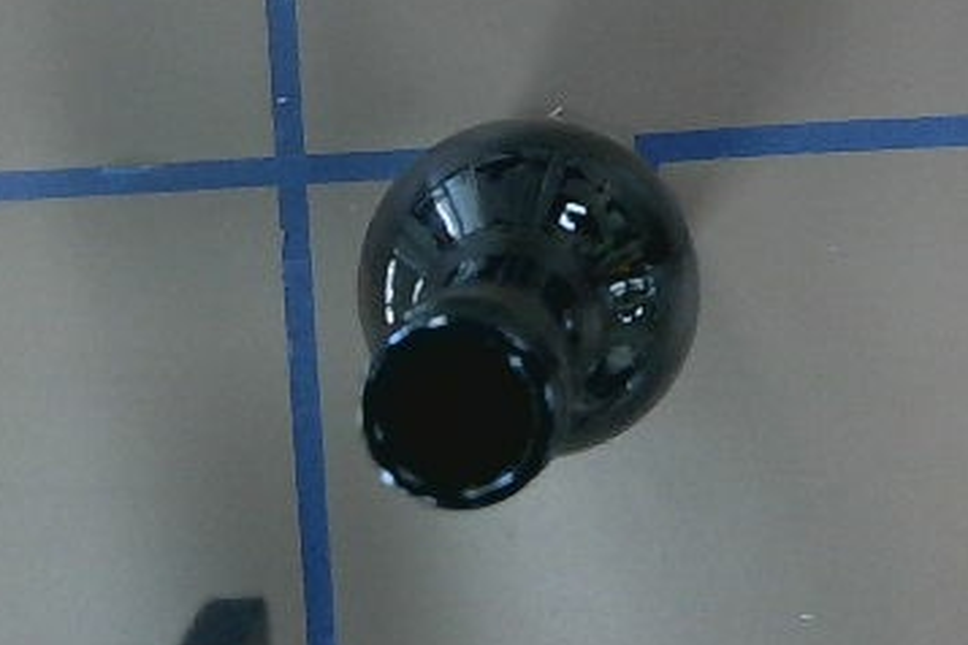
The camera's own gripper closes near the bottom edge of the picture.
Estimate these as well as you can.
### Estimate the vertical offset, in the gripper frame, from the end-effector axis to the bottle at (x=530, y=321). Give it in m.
Shift 0.035 m up.

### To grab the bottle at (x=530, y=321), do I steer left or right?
Should be left.

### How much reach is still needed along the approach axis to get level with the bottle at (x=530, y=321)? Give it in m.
0.017 m ahead.

